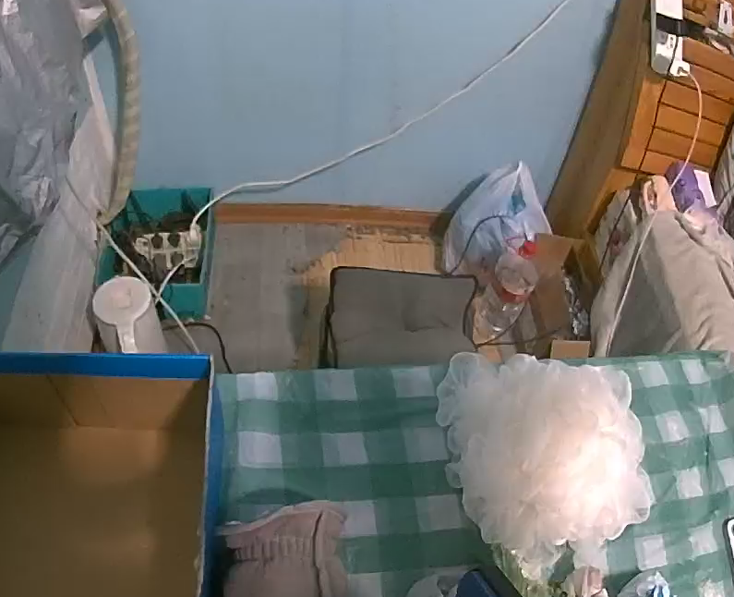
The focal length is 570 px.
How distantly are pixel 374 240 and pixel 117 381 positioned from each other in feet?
4.07

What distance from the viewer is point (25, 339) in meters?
0.82

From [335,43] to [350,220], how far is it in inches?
20.82

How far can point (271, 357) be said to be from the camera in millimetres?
1283

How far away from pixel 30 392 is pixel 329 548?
248 millimetres

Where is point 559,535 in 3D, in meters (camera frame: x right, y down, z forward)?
(0.143, 0.155, 0.359)

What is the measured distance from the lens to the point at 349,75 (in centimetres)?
122.8

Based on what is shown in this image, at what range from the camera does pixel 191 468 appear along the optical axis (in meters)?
0.40

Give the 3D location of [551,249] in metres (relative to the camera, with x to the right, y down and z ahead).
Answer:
(0.451, -0.130, 1.324)

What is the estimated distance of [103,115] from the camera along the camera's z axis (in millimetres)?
1215

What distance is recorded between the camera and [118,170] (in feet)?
3.81

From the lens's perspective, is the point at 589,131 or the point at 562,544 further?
the point at 589,131

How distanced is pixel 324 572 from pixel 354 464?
11.1cm

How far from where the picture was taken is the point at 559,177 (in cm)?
149.4

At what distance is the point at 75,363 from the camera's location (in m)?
0.34

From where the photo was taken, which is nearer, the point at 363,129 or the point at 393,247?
the point at 363,129

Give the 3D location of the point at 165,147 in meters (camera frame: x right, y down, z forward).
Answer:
(-0.471, -0.386, 1.301)

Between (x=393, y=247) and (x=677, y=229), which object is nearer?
(x=677, y=229)

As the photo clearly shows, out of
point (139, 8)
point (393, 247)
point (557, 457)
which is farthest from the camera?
point (393, 247)

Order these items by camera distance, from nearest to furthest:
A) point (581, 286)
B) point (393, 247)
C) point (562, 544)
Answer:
point (562, 544) < point (581, 286) < point (393, 247)

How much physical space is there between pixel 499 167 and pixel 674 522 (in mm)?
1158

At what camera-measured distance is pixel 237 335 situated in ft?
4.28

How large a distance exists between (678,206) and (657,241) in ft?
0.46
